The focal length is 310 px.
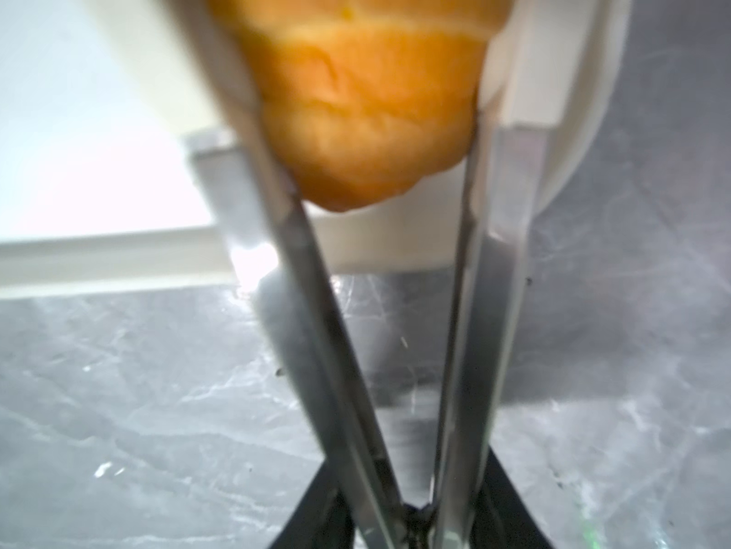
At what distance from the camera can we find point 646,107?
5.7 centimetres

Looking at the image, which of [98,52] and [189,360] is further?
[189,360]

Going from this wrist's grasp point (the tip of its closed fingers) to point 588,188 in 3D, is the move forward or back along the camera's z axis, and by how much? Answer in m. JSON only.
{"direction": "back", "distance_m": 0.029}

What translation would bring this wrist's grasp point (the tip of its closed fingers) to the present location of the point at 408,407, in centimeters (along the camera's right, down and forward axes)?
(0.3, -0.6, 1.0)

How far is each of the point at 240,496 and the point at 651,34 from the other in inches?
7.48

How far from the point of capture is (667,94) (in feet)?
0.182

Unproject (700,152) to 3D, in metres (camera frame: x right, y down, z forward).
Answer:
(0.076, -0.026, 0.059)

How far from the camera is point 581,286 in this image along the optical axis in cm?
7.7

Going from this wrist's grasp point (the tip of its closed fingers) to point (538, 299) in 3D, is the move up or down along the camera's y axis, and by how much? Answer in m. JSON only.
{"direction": "up", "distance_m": 0.041}

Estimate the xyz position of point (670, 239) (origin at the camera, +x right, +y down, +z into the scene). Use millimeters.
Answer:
(78, -8, 68)

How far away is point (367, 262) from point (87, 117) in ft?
0.218

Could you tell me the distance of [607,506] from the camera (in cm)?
11.6

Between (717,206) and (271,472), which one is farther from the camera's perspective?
(271,472)

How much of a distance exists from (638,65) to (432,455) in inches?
4.83

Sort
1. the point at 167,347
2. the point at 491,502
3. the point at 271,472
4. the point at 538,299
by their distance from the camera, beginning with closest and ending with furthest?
the point at 491,502 → the point at 538,299 → the point at 167,347 → the point at 271,472

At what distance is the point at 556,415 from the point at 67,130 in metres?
0.151

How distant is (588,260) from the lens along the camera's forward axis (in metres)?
0.074

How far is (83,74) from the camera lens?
0.229ft

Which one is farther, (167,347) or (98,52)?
(167,347)

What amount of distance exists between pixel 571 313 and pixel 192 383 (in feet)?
0.398

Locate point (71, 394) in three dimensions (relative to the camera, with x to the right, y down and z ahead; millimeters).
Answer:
(-99, 38, 122)

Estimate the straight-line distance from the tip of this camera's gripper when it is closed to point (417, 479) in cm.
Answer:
3.9

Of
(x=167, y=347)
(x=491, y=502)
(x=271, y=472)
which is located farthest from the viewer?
(x=271, y=472)

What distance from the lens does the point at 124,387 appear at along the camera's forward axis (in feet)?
0.384

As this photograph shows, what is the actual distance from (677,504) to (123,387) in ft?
0.700

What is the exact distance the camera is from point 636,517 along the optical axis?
11.7 centimetres

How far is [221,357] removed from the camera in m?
0.105
